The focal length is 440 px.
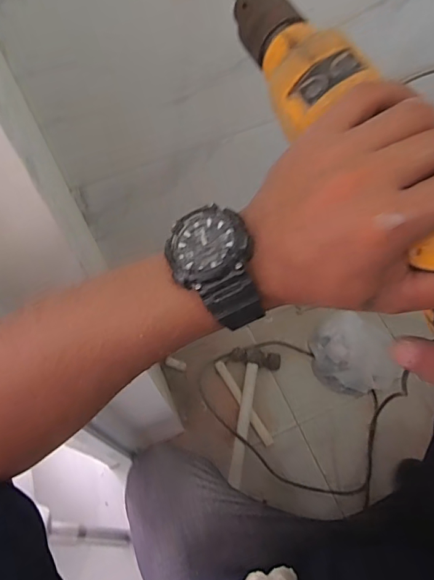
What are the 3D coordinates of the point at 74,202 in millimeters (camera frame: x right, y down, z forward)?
(-165, -102, 517)

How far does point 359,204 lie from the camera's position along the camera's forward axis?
0.637ft

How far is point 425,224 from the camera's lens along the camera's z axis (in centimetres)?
19.0

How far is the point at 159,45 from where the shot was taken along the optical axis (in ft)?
1.361

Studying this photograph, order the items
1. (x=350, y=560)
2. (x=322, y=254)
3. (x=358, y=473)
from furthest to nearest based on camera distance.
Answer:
(x=358, y=473), (x=350, y=560), (x=322, y=254)

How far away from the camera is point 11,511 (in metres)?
0.261

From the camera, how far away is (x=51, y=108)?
1.386ft

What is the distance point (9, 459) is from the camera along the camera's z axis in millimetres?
249

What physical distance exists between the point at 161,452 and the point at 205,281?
1.913 ft

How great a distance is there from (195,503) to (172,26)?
0.605 meters

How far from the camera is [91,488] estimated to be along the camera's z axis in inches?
35.14

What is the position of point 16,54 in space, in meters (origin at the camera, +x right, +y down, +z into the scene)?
(-0.164, -0.192, 0.364)

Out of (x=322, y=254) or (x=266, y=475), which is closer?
(x=322, y=254)

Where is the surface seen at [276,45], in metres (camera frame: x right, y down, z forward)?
(0.036, -0.149, 0.272)

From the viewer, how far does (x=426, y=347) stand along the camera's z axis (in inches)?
10.20

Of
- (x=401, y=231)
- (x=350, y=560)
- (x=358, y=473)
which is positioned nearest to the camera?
(x=401, y=231)

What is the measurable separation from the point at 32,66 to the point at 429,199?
1.141ft

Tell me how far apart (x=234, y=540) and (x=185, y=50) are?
59.8 cm

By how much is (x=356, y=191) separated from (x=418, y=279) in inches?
2.30

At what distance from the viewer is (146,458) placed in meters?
0.744

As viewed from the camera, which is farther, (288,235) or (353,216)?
(288,235)

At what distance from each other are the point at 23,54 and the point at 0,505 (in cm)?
33.8
